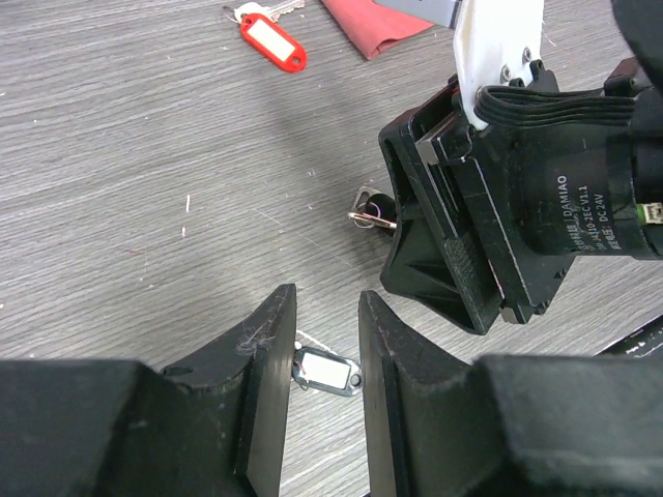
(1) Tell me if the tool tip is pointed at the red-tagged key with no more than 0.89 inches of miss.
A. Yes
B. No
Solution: B
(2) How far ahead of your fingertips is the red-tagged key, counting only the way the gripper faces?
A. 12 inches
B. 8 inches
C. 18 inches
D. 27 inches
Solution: B
